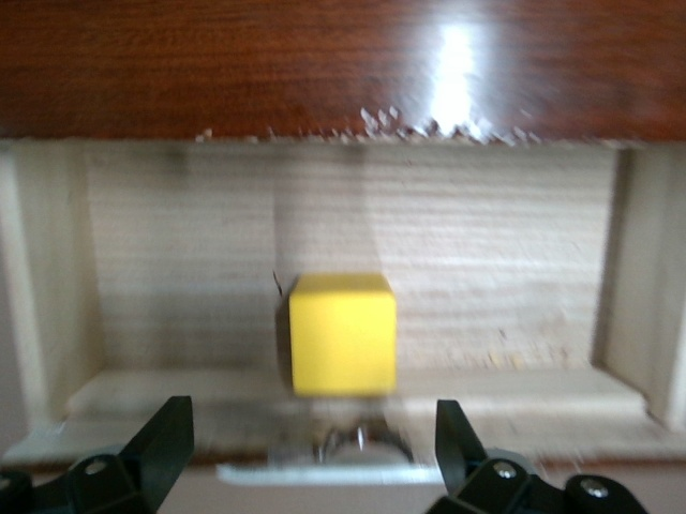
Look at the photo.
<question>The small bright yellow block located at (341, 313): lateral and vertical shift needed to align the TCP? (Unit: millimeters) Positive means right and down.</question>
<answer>[+9, -30]</answer>
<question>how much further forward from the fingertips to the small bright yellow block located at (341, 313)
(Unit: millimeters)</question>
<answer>34</answer>
